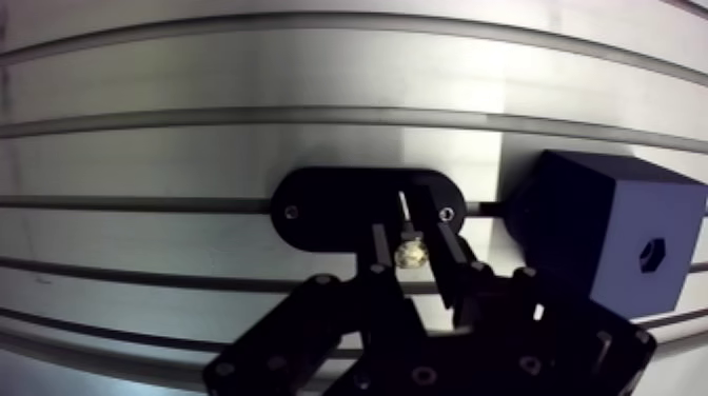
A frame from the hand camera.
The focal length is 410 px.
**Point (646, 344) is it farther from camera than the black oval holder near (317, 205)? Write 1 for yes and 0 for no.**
0

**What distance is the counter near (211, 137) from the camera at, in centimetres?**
I'd estimate 20.8 cm.

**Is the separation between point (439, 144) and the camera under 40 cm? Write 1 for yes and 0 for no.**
1

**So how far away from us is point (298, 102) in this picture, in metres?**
Approximately 0.203 m.

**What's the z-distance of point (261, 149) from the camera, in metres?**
0.210 m or so.

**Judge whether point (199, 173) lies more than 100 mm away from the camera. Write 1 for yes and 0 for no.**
1

